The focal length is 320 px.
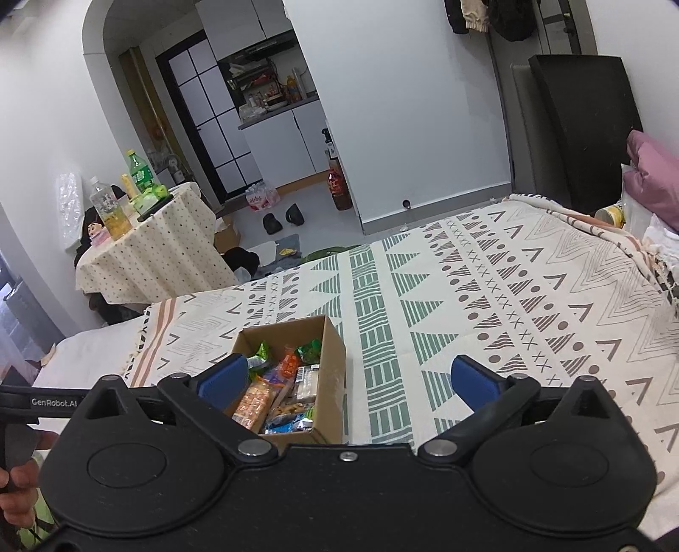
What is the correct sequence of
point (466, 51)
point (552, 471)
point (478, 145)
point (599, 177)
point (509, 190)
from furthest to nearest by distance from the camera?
point (509, 190) → point (478, 145) → point (466, 51) → point (599, 177) → point (552, 471)

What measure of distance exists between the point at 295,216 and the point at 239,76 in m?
1.742

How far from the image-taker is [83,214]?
133.2 centimetres

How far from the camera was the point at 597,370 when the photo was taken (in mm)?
305

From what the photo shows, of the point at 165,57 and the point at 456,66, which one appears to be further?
the point at 165,57

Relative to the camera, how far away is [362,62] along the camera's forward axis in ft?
4.060

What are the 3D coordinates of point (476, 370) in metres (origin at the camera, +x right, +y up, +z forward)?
(0.047, -0.034, 0.107)

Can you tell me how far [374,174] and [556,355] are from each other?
1397 millimetres

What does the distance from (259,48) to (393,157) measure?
5.960 ft

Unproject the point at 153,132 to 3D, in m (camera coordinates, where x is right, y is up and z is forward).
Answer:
(-2.067, 1.558, 2.632)

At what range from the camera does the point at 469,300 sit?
508 mm

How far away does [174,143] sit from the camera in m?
2.801

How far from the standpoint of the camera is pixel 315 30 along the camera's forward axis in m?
1.129

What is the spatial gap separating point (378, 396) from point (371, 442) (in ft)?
0.240

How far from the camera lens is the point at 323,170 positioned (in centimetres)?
272.4

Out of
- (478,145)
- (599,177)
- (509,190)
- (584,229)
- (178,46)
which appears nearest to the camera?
(584,229)

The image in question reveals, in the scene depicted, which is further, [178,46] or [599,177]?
[178,46]

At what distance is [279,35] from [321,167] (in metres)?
1.302

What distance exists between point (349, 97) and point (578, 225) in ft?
4.001

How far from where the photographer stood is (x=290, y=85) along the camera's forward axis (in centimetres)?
260.6

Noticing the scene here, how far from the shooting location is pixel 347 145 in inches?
58.52

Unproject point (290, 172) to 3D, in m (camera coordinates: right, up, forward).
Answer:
(-0.524, 0.965, 2.720)

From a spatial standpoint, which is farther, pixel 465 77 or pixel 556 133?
pixel 465 77
